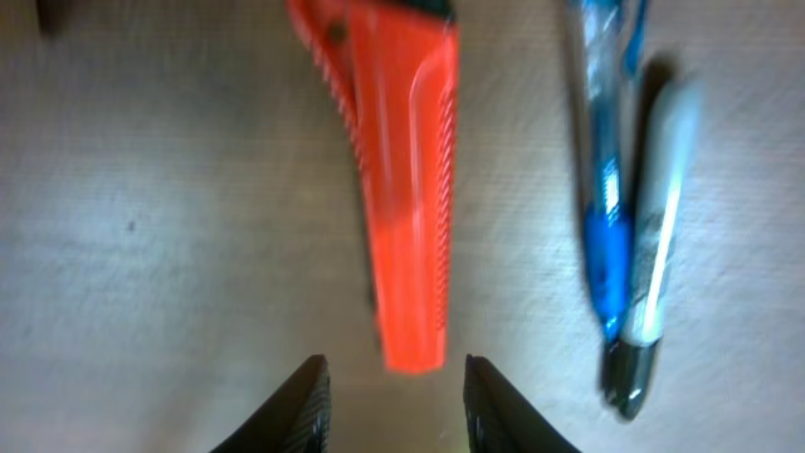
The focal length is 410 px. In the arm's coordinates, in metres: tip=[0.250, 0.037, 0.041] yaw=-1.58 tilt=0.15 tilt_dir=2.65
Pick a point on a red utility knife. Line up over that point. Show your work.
Red utility knife: at (381, 43)
Spot straight below the gripper: (408, 268)
Error right in the picture: about -0.006 m
Error up in the picture: about 0.066 m
Picture right, in the arm's axes = (cos(yaw), sin(yaw)) = (cos(-1.58), sin(-1.58)) = (-0.009, -1.000)
Picture up, in the arm's axes = (-sin(yaw), cos(yaw)) = (1.000, -0.009)
Move = error right * picture right + error up * picture up = -0.006 * (-0.009, -1.000) + 0.066 * (1.000, -0.009) = (0.066, 0.005) m
Goal = tip + move = (0.250, 0.037) + (0.066, 0.005) = (0.316, 0.042) m
Length of the move = sqrt(0.066^2 + 0.005^2) = 0.066 m
Lined up to begin with (within 0.02 m)? 0.066 >= 0.02, so no
